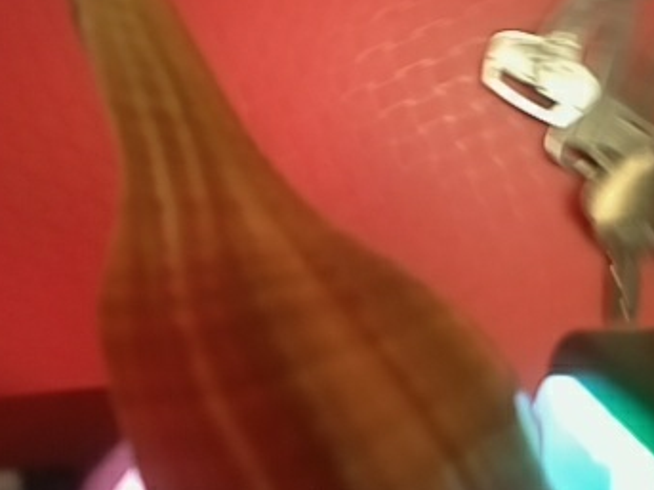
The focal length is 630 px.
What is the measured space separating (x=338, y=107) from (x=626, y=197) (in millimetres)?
79

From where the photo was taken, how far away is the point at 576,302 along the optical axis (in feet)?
0.555

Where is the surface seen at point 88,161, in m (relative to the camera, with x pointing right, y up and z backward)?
(-0.063, 0.022, -0.168)

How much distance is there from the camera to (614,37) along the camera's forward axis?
0.156 metres

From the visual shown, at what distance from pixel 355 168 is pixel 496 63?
0.046 meters

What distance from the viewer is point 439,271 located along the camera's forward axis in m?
0.169

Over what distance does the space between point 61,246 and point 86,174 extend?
0.021 metres

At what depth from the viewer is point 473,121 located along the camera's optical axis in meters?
0.162

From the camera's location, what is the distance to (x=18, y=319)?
0.579ft

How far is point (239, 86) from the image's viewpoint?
16.3 centimetres

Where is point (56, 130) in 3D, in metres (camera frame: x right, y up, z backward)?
(-0.072, 0.030, -0.167)

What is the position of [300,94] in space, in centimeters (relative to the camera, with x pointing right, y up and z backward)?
(-0.7, 3.9, -16.2)

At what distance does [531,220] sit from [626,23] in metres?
0.058

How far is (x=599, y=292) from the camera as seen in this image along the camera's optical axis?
6.63 inches

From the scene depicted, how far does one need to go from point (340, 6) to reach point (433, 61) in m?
0.028

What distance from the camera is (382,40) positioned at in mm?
159

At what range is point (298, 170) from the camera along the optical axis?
166mm

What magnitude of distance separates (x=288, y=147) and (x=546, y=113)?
0.068 m
